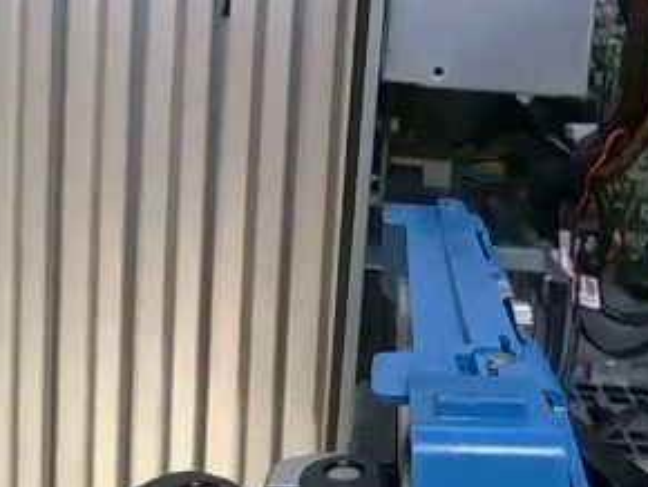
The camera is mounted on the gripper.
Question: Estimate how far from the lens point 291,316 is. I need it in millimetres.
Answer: 462

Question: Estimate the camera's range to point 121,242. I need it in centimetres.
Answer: 46.0

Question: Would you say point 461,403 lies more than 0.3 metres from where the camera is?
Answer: no

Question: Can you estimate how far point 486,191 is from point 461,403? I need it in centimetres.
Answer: 24.3

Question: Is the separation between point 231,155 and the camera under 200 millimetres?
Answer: no

